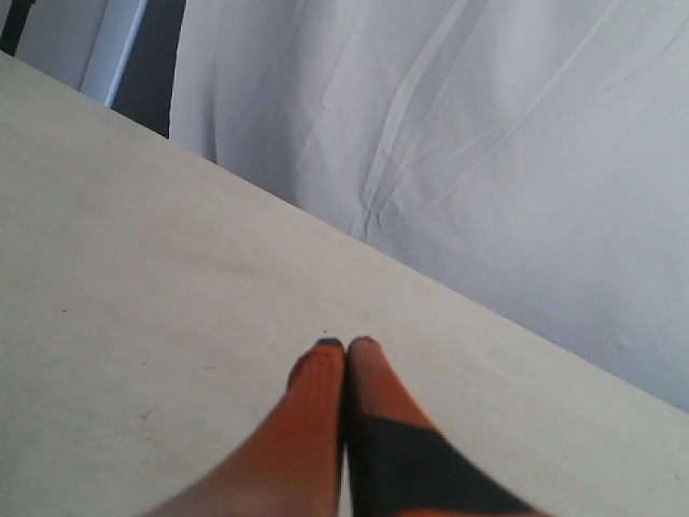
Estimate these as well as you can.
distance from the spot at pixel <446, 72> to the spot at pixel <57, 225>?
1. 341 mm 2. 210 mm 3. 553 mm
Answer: 3.
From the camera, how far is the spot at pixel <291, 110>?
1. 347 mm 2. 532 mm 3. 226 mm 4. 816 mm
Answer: 4.
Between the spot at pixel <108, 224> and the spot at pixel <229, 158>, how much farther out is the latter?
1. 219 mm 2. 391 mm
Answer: 2.
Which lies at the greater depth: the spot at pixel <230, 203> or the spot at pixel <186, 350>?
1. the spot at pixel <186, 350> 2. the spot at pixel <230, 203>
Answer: 2.
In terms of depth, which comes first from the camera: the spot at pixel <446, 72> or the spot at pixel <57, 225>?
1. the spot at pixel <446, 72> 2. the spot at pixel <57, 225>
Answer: 2.
